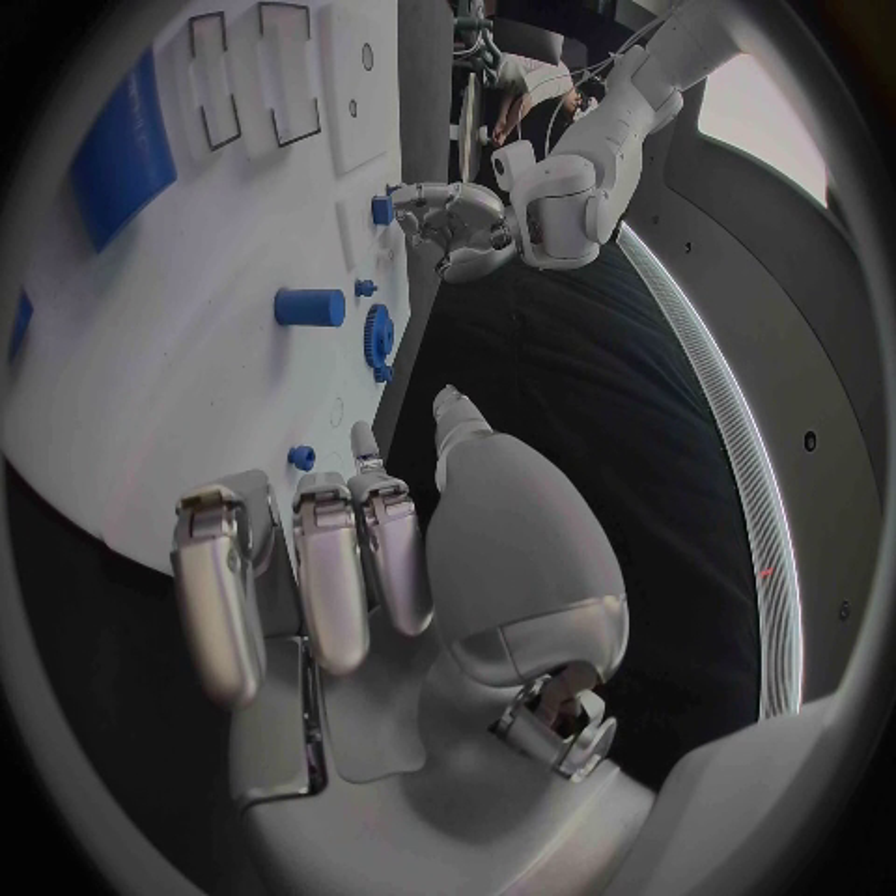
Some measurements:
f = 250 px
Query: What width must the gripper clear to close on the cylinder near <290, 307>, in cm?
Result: roughly 1.5 centimetres
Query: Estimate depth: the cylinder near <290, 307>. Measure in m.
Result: roughly 0.111 metres
